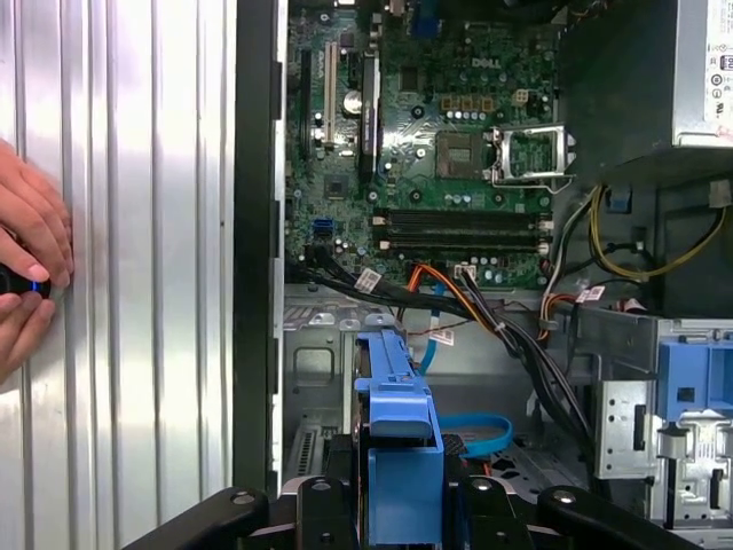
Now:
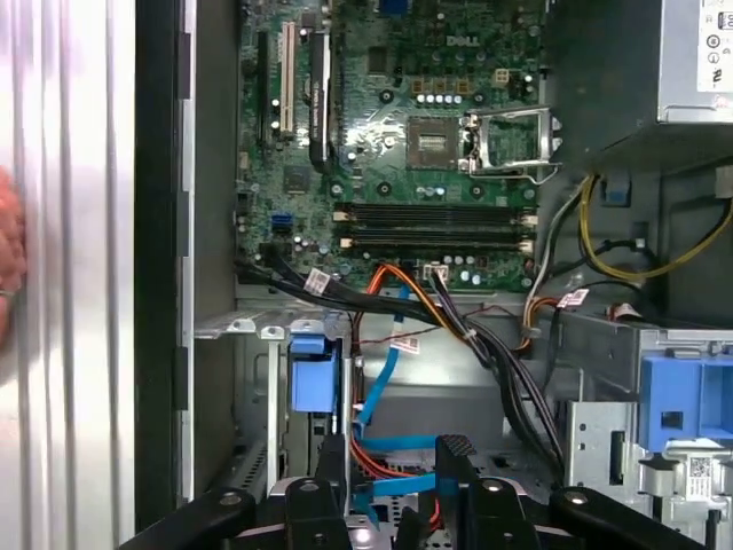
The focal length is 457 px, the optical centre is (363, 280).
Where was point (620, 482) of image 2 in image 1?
[642, 448]
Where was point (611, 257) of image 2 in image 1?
[615, 258]
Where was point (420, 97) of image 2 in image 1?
[449, 114]
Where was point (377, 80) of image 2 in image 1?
[409, 97]
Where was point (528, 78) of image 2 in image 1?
[545, 98]
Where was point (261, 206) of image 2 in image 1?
[303, 211]
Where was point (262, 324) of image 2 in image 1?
[339, 317]
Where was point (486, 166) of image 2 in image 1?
[507, 177]
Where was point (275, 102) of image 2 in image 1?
[318, 115]
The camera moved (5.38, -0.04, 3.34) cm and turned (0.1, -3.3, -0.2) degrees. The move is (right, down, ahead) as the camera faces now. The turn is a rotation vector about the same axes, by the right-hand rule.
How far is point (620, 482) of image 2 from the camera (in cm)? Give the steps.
In image 1: (642, 448)
Lens distortion: small
Corrected for the turn = (642, 448) rotated by (-0.1, 3.3, 0.2) degrees = (679, 456)
Disparity in x = 679 - 620 = 59 px
Pixels from centre = 679 - 363 = 316 px
Depth = (focal length * move right - pixels from centre * move ahead) / disparity = (457 * 5.38 - 316 * 3.34) / 59 = (2458.66 - 1055.44) / 59 = 1403.22 / 59 = 23.8 cm
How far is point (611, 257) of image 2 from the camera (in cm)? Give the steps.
In image 1: (615, 258)
Lens distortion: small
Corrected for the turn = (615, 258) rotated by (-0.1, 3.3, 0.2) degrees = (651, 259)
Disparity in x = 651 - 611 = 40 px
Pixels from centre = 651 - 363 = 288 px
Depth = (focal length * move right - pixels from centre * move ahead) / disparity = (457 * 5.38 - 288 * 3.34) / 40 = (2458.66 - 961.92) / 40 = 1496.74 / 40 = 37.4 cm
